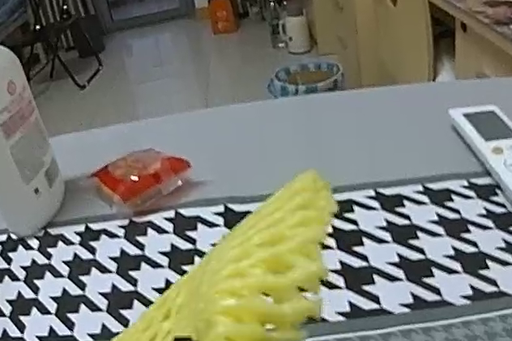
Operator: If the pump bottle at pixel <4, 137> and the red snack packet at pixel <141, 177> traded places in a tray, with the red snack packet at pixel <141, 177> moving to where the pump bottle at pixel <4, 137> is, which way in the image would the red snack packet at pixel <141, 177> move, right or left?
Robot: left
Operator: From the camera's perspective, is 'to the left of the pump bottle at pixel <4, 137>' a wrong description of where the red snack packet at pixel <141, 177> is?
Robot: yes
